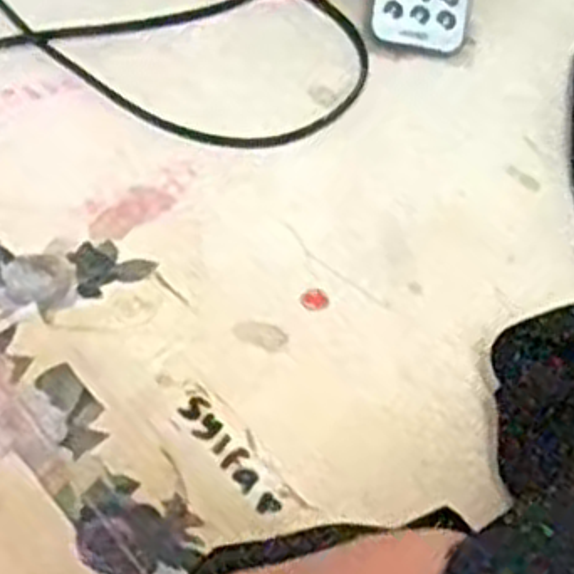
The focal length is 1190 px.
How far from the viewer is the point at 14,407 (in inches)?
14.64

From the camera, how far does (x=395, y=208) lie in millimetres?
430

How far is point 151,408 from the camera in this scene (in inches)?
14.82

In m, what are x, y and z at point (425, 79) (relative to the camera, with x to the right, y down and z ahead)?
(0.055, -0.082, 0.468)

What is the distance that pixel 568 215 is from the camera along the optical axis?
17.18 inches

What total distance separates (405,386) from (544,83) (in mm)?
154

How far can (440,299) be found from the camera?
0.411 m

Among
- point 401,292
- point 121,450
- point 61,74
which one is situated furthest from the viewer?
point 61,74

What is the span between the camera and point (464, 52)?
0.477 meters

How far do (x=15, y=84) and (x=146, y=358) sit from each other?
0.425ft

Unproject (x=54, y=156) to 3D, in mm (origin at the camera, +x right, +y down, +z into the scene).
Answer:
(-84, -47, 430)

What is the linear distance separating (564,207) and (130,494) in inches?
7.48

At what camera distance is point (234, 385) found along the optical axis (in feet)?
1.264

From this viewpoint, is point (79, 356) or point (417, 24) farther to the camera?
point (417, 24)

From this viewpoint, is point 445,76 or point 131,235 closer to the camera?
point 131,235

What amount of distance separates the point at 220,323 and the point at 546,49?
7.46 inches

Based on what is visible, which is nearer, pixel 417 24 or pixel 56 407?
pixel 56 407

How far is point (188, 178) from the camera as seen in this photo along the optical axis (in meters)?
0.428

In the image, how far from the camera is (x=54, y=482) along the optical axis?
0.361 metres

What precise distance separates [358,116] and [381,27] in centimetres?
4.3

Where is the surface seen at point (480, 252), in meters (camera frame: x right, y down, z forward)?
(0.069, -0.012, 0.422)

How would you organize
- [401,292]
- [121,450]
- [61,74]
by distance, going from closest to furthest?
[121,450]
[401,292]
[61,74]

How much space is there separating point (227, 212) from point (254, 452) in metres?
0.092
